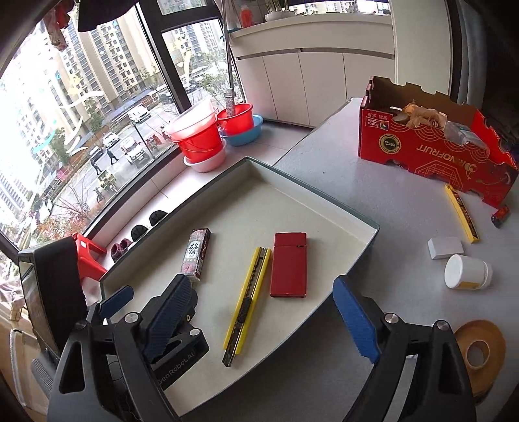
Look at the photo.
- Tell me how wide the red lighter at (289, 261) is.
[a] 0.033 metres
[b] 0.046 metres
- [a]
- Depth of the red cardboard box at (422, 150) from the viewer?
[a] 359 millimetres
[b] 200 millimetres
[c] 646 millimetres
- [b]
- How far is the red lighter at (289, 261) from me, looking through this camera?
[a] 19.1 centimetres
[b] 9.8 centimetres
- [a]
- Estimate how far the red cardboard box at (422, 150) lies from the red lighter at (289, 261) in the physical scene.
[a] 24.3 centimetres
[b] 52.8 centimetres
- [a]
